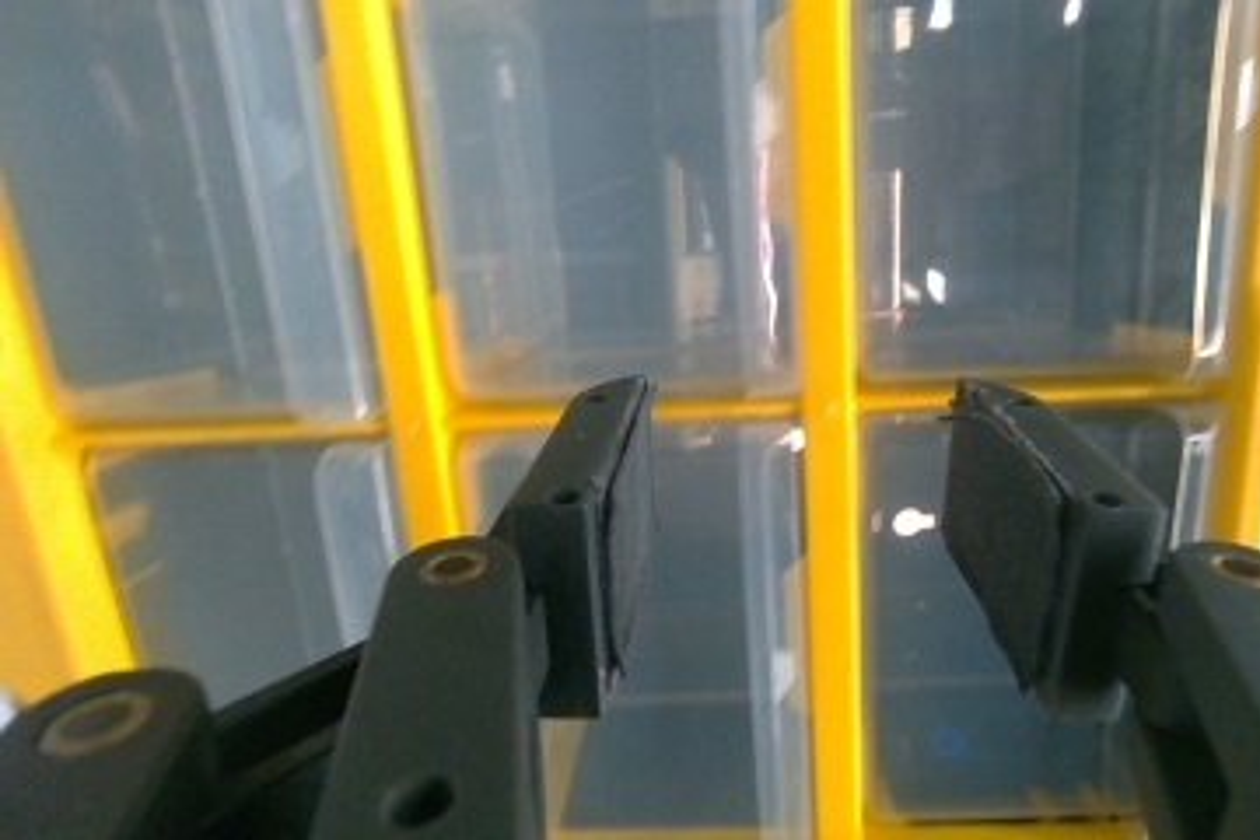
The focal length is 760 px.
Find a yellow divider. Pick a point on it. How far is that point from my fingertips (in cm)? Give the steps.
Where the fingertips would meet: at (800, 478), depth ≈ 11.2 cm
Yellow divider: at (824, 439), depth ≈ 17.3 cm
Forward = object depth − fingertip depth = 17.3 − 11.2 = 6.1 cm
Right of the fingertips ≈ 1.0 cm
Down from the fingertips ≈ -0.4 cm
Straight-line distance = √(forward² + right² + down²) = √(6.1² + 1.0² + (-0.4)²) = 6.2 cm
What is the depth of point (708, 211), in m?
0.17
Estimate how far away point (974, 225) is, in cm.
16.6
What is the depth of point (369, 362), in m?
0.17
